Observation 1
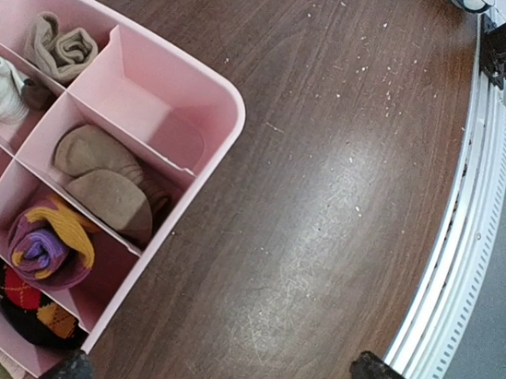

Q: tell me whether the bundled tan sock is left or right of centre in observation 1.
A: left
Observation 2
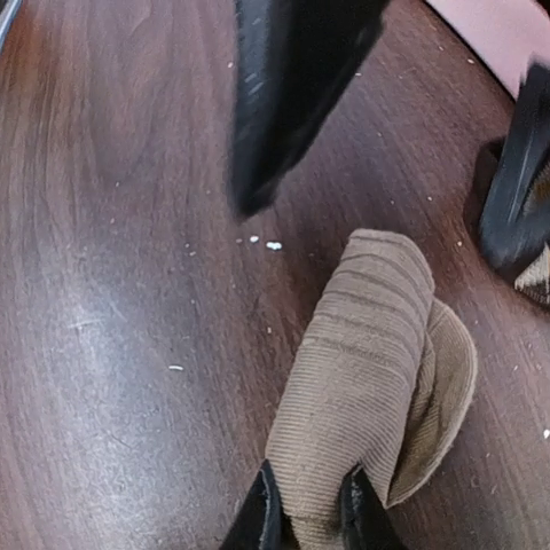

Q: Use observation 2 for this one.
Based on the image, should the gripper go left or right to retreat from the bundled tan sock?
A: left
